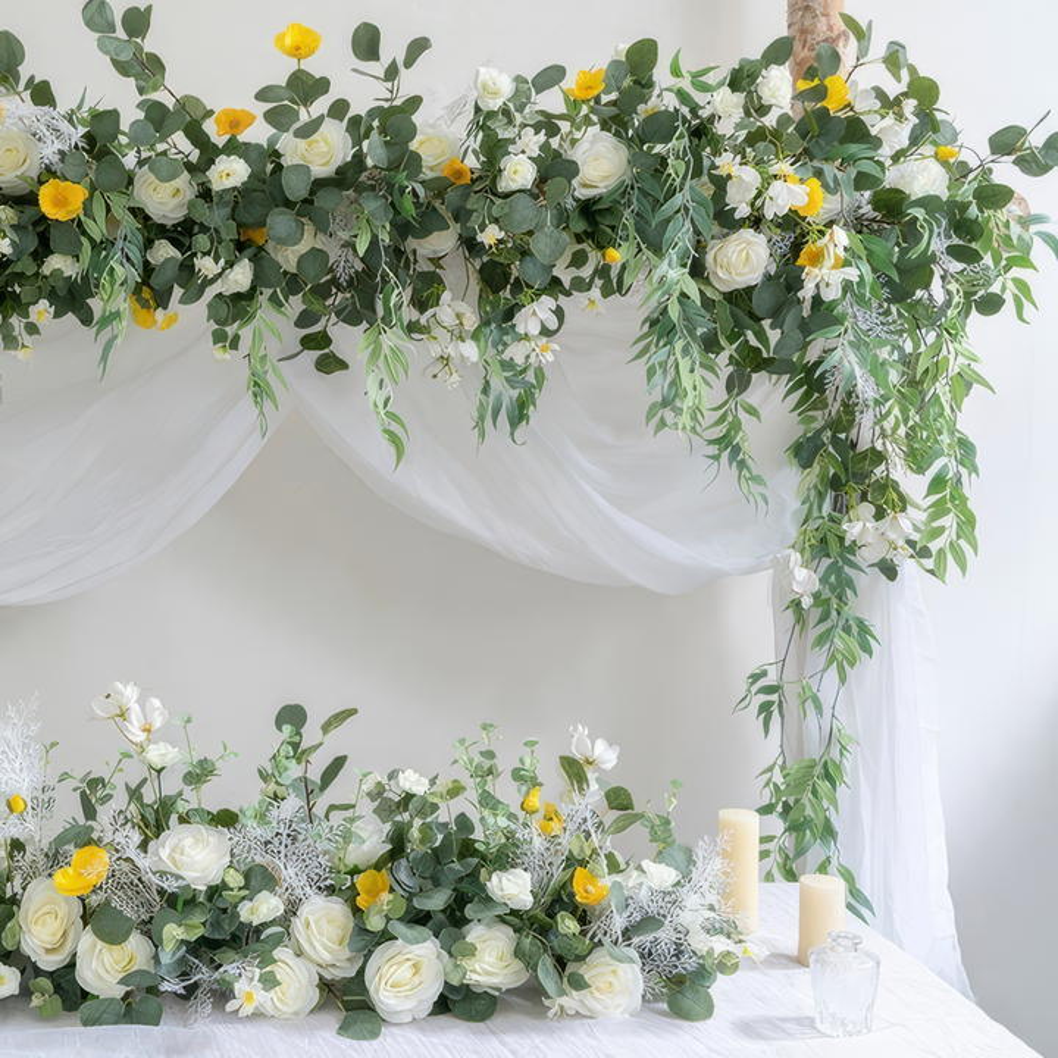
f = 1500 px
[request] is the clear glass jar nearer to camera compared to the point at (919, 825)
True or false?
[reply] true
[request] Looking at this photo, is the white rose at (49, 925) or the pillar candle at (742, 861) farther from where the picture was taken?
[reply] the pillar candle
[request] Tell me the distance from the viewpoint to the point at (28, 908). Answer in feet. A rough figure will do.
[reply] roughly 5 feet
[request] What is the direct line distance between the clear glass jar at (844, 985) and the white rose at (49, 925), in feet? A rough figure will do.
[reply] roughly 3 feet
[request] Looking at this photo, what's the depth of the point at (850, 803), in feet? A rough figure will do.
[reply] roughly 7 feet
[request] Let me check the distance from the pillar candle at (742, 861) to the point at (28, 908). Answer in feet. A rough figure will do.
[reply] roughly 3 feet
[request] What's the straight distance from the point at (180, 278) over to the point at (850, 803), in feet? A rough figure will do.
[reply] roughly 4 feet
[request] Depth reading at the point at (180, 278), in feet? A rough figure will do.
[reply] roughly 6 feet
